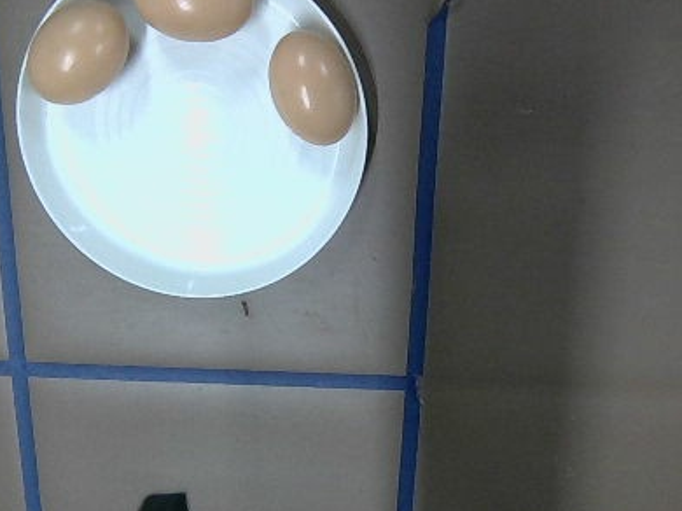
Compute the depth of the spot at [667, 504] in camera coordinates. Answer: 49.5 centimetres
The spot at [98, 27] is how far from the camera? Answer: 39.6 centimetres
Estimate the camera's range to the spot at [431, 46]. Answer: 41.9 centimetres
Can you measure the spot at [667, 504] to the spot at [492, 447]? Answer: 11.6 centimetres
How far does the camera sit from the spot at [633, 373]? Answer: 46.9 centimetres
